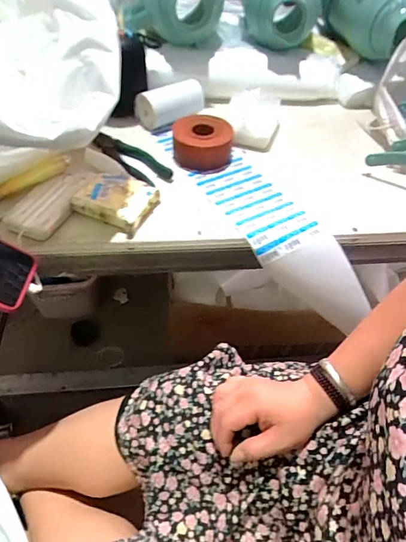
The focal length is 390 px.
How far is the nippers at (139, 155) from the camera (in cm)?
63.6
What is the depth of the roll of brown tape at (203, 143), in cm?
65.2
